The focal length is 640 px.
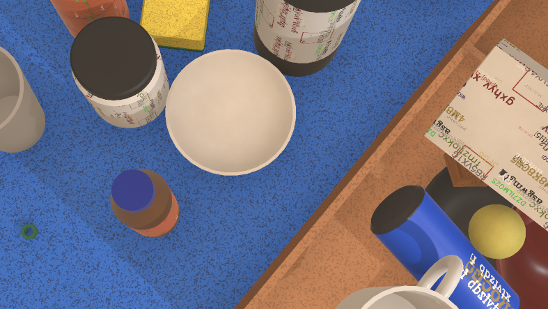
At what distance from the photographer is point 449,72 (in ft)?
1.564

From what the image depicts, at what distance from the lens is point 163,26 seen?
1.999 ft

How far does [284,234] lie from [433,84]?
0.713 feet

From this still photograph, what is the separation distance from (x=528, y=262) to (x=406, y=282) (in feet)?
0.365

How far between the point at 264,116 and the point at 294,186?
0.075m

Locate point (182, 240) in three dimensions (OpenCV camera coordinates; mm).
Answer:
(-86, 81, 606)

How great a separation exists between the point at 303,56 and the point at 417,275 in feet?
0.719

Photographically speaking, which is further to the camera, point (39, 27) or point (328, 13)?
point (39, 27)

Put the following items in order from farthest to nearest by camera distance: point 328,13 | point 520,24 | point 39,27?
point 39,27 > point 520,24 > point 328,13

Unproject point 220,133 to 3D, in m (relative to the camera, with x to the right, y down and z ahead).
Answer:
(-0.052, -0.020, 0.625)

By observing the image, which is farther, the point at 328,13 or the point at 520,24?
the point at 520,24

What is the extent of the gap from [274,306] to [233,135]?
16.6 cm

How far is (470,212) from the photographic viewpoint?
62.4 centimetres

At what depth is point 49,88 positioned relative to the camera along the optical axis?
0.625 metres

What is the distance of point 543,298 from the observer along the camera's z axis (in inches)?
22.77

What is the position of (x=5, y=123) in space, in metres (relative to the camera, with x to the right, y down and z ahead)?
(-0.211, -0.025, 0.506)

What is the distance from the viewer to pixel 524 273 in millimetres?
580

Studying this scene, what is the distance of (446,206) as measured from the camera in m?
0.621

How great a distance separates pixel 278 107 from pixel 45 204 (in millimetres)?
239

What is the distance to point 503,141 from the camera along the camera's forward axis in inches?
18.83

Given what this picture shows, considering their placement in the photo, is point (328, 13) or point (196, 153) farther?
point (196, 153)

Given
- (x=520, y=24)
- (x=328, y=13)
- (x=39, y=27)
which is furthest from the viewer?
(x=39, y=27)

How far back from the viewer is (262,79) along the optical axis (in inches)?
24.85
